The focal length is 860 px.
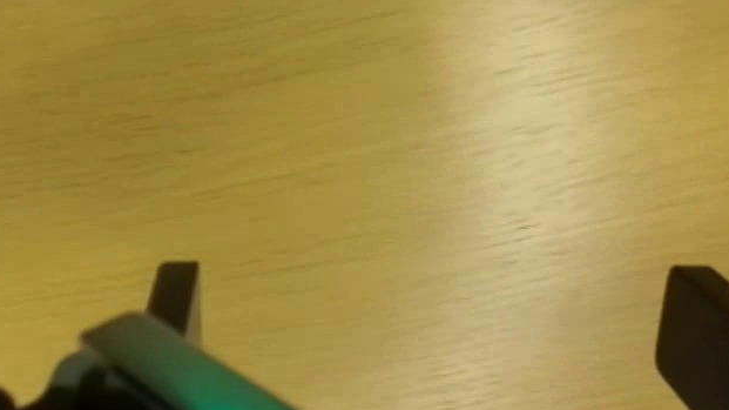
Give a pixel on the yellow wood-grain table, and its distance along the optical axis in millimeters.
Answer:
(281,98), 320 millimeters

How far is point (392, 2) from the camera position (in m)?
0.310

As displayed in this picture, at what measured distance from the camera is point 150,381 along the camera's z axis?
0.351ft

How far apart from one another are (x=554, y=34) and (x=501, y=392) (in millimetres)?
145

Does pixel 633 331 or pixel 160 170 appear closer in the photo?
pixel 160 170

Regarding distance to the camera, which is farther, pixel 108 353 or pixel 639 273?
pixel 639 273

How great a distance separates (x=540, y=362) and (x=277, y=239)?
11.7cm

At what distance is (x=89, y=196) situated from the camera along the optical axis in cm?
32.8

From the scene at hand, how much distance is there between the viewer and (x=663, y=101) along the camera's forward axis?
0.326 m

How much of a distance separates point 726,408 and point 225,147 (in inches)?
8.49

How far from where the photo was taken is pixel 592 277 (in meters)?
0.347

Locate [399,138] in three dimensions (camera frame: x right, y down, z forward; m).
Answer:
(0.013, -0.025, 0.327)

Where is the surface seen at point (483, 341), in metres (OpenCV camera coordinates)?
(0.047, 0.054, 0.354)

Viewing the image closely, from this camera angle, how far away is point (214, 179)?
0.329 metres

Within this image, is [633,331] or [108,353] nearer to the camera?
[108,353]

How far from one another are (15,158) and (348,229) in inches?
5.21

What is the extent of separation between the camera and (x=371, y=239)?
33.9 centimetres

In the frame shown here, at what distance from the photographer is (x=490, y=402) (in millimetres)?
363
